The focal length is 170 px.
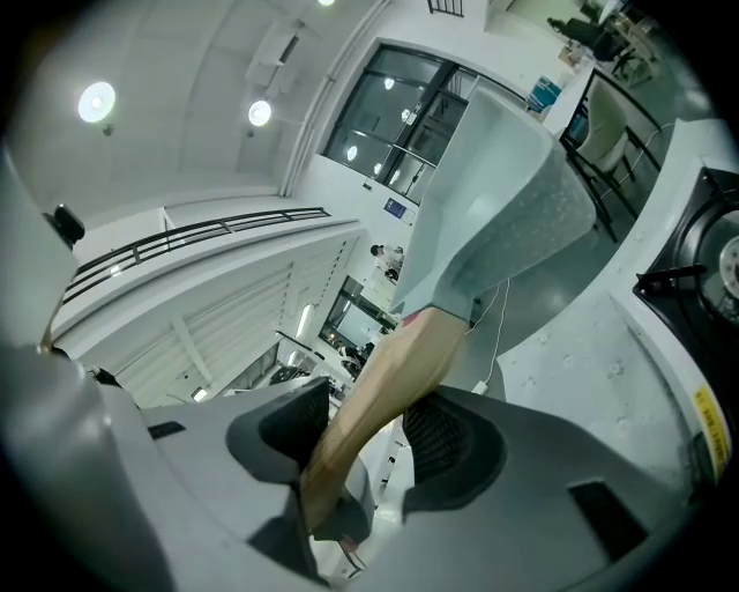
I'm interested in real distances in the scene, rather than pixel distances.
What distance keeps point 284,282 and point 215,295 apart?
1376 millimetres

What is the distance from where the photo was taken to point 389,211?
377.8cm

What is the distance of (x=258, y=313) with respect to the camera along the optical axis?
9.485 feet

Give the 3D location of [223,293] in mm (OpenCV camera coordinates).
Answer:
(-1909, -13, 1938)

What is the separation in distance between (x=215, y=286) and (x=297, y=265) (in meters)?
1.667

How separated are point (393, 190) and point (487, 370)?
383.5 cm

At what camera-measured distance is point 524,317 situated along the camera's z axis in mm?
1188

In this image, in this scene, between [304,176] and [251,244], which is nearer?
[251,244]

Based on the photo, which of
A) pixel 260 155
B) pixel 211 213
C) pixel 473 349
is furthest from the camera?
pixel 260 155

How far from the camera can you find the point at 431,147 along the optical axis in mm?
3010

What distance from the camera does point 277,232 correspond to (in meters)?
2.181

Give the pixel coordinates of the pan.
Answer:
(497, 198)

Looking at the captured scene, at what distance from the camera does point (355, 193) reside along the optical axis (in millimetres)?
3912

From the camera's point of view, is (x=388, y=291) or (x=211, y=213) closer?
(x=211, y=213)

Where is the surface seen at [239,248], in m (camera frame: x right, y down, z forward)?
(-1.491, -0.539, 1.744)

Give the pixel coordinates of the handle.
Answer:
[393,387]

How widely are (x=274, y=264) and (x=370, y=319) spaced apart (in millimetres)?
3724

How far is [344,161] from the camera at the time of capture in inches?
152.82

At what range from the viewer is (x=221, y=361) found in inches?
98.73
